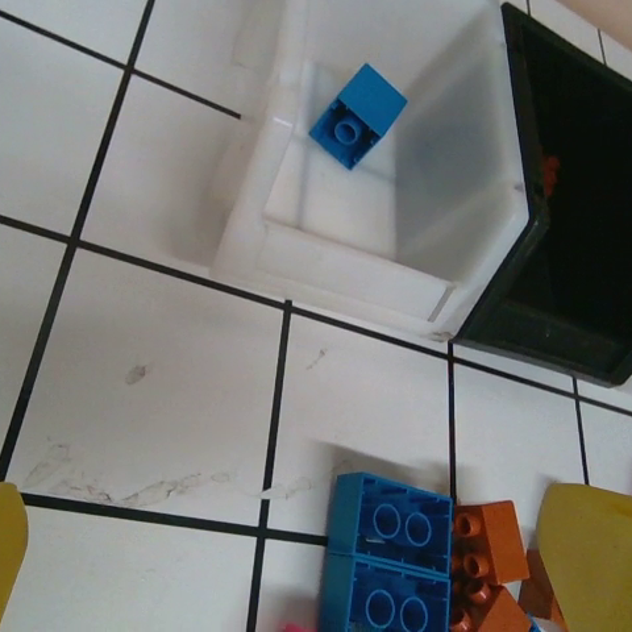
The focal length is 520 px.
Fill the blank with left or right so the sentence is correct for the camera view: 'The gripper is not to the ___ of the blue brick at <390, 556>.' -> right
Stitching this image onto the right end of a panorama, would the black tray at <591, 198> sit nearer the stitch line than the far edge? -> no
